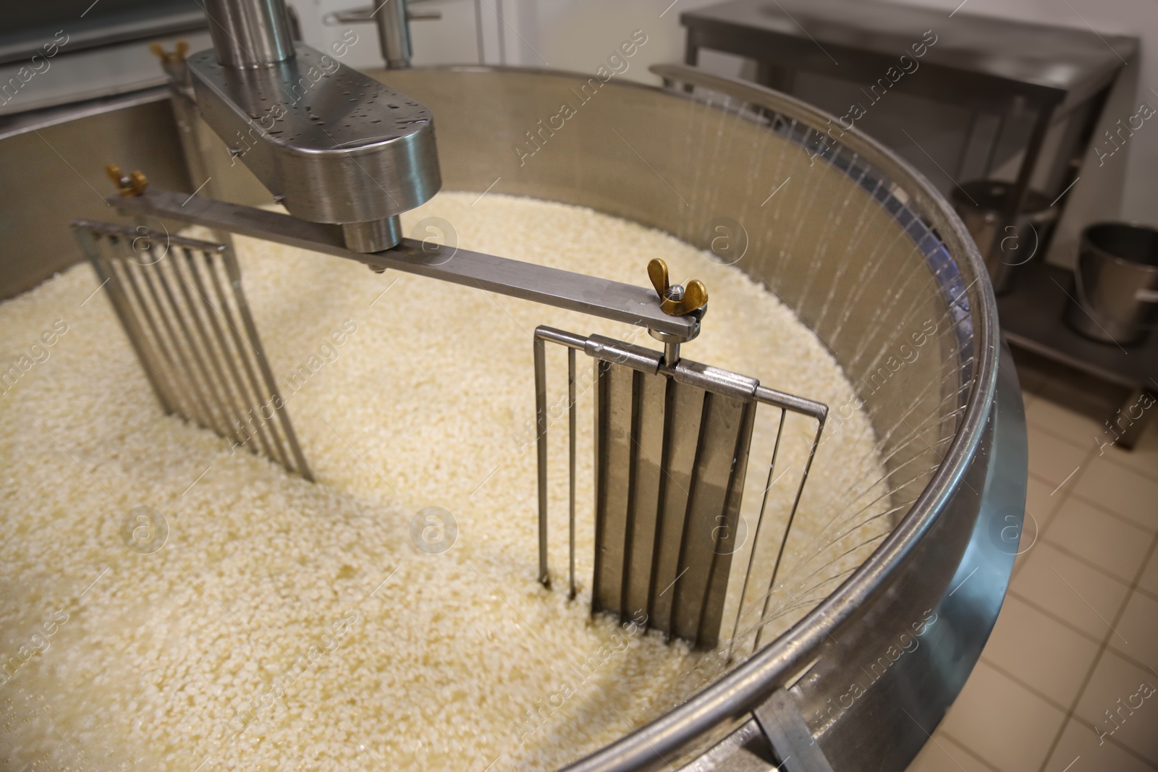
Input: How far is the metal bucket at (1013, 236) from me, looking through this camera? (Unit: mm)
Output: Approximately 2216 millimetres.
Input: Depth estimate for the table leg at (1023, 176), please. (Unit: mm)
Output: Approximately 2069 millimetres.
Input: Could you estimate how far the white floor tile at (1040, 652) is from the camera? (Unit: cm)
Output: Approximately 174.6 centimetres.
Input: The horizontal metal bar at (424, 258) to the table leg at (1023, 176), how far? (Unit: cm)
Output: Approximately 164.5 centimetres.
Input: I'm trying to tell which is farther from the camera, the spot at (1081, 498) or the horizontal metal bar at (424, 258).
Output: The spot at (1081, 498).
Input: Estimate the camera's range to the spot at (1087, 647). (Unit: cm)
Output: Approximately 174.7 centimetres.
